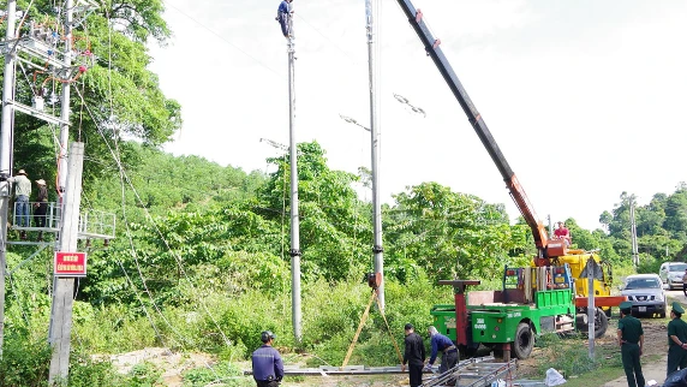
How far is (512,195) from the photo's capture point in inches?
848

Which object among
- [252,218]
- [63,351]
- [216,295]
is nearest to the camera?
[63,351]

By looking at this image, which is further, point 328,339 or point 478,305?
point 328,339

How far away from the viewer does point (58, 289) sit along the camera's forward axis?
43.9 feet

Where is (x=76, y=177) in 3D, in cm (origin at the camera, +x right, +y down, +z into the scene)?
(-532, -32, 1373)

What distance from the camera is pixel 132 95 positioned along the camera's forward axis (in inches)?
1179

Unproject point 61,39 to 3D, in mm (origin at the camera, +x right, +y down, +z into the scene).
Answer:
(-8431, -4617, 20684)

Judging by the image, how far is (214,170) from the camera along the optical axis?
256ft

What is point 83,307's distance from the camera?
2740 centimetres

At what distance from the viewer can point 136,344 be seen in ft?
77.2

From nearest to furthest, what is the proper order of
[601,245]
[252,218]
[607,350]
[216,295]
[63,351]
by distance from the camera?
[63,351] → [607,350] → [216,295] → [252,218] → [601,245]

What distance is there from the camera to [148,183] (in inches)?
2510

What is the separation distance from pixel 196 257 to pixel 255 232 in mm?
3249

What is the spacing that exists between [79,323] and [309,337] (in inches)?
373

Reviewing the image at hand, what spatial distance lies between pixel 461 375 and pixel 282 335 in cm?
1148

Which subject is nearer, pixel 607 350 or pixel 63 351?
pixel 63 351

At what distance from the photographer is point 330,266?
33365 mm

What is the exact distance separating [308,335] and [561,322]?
25.9 feet

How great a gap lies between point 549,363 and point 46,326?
59.7 ft

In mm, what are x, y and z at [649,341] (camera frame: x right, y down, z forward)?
(8687, 4225, 20138)

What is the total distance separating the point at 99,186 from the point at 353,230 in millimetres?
13797

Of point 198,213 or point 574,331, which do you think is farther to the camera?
point 198,213

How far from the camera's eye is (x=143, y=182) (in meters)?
58.0
